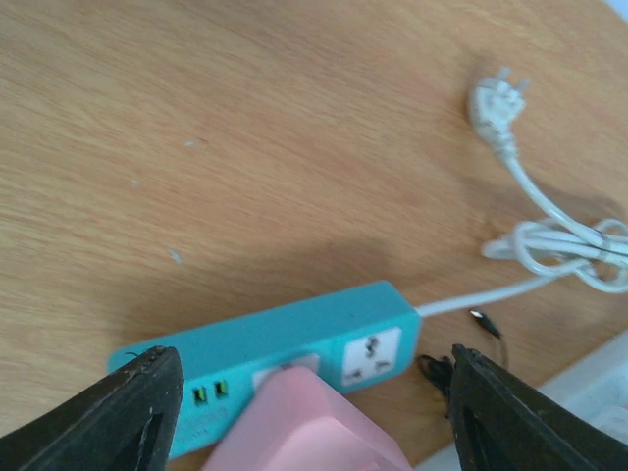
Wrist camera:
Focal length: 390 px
Compute the depth of the point at (219, 457) in camera coordinates. Answer in cm.
18.0 centimetres

Estimate the distance between the camera and the point at (71, 265). Answer in cm.
18.4 centimetres

Please determine how far apart the point at (599, 239) and the point at (448, 273) are. Answer in cm.
11.7 centimetres

In terms of depth, which comes first from the camera: the point at (93, 254) or the point at (448, 273)?
the point at (93, 254)

Tell me the distance between the camera and the point at (599, 239). Answer in cm.
28.3 centimetres

From the camera, how far is the point at (304, 19), in cm?
22.3 centimetres

